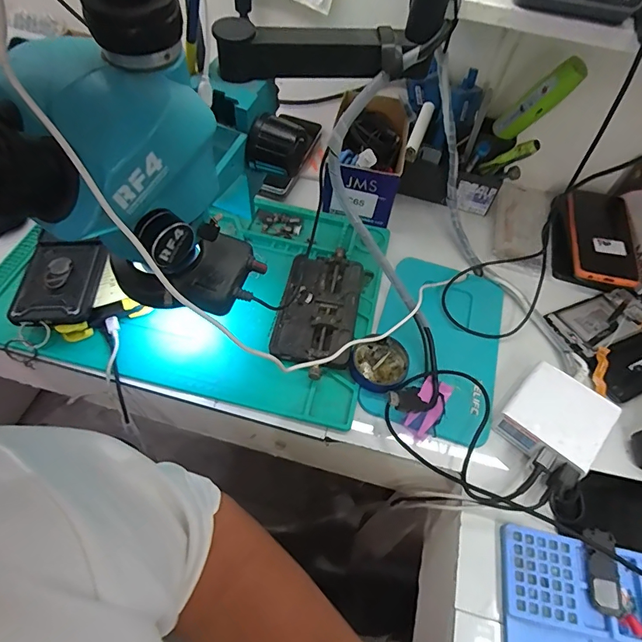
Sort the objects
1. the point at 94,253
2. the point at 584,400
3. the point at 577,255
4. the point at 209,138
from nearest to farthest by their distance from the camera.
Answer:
1. the point at 209,138
2. the point at 584,400
3. the point at 94,253
4. the point at 577,255

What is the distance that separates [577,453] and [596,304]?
0.237 metres

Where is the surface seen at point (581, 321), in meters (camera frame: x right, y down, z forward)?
(0.320, 0.000, 0.525)

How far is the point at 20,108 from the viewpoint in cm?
23.5

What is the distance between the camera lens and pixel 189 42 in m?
0.353

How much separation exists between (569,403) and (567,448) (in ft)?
0.168

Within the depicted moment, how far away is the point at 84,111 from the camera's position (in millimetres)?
231

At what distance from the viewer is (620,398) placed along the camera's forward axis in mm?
477

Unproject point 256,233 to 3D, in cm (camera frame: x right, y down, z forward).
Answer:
(-8.7, -11.8, 57.4)

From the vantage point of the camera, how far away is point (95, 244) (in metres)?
0.490

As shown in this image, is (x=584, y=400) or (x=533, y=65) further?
(x=533, y=65)

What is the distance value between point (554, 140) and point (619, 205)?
13.9 centimetres

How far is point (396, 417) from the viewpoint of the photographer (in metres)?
0.435

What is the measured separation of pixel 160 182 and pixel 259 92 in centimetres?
18.1

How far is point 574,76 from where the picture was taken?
19.35 inches

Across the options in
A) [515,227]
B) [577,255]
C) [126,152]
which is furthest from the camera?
[515,227]

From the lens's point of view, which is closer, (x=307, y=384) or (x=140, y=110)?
(x=140, y=110)

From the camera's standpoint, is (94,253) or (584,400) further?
(94,253)

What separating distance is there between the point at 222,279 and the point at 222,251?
32mm

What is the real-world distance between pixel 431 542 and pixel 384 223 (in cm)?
39.4

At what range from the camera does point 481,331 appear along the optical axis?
51.0 cm

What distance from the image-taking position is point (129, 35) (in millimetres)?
232

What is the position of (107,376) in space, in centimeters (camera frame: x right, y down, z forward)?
(-22.1, 5.7, 44.3)
